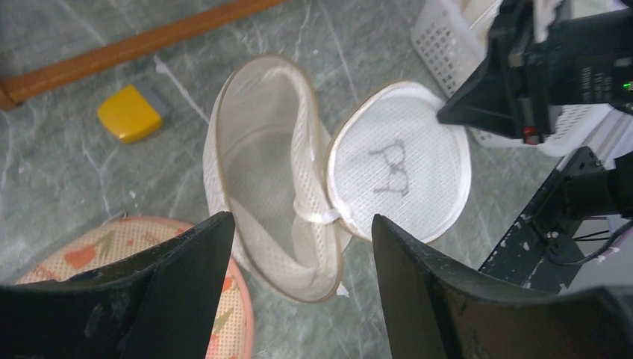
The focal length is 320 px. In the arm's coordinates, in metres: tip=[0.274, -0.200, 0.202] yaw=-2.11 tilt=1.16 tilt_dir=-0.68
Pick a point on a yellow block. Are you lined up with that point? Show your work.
Yellow block: at (131, 119)
Spot straight below the gripper: (250, 243)
Gap right in the picture ≈ -0.119 m
Gap up in the picture ≈ 0.107 m
Picture right, in the arm's axes = (cos(yaw), sin(yaw)) = (cos(-2.11), sin(-2.11)) = (-0.513, -0.858)
Picture up, in the arm's axes = (-sin(yaw), cos(yaw)) = (0.858, -0.513)
Move = gap right × picture right + gap up × picture up = -0.119 × (-0.513, -0.858) + 0.107 × (0.858, -0.513) = (0.153, 0.047) m
New position = tip + move = (0.274, -0.200) + (0.153, 0.047) = (0.427, -0.153) m
Distance to move = √(0.153² + 0.047²) = 0.160 m
Lined up (within 0.02 m)? 0.160 ≥ 0.02, so no
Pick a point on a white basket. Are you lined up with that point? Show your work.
White basket: at (449, 33)
Spot straight below the gripper: (250, 243)
Gap right in the picture ≈ 0.202 m
Gap up in the picture ≈ 0.240 m
Picture right, in the arm's axes = (cos(yaw), sin(yaw)) = (cos(-2.11), sin(-2.11)) = (-0.513, -0.858)
Picture up, in the arm's axes = (-sin(yaw), cos(yaw)) = (0.858, -0.513)
Move = gap right × picture right + gap up × picture up = 0.202 × (-0.513, -0.858) + 0.240 × (0.858, -0.513) = (0.102, -0.296) m
New position = tip + move = (0.274, -0.200) + (0.102, -0.296) = (0.376, -0.496) m
Distance to move = √(0.102² + (-0.296)²) = 0.313 m
Lined up (within 0.02 m)? 0.313 ≥ 0.02, so no
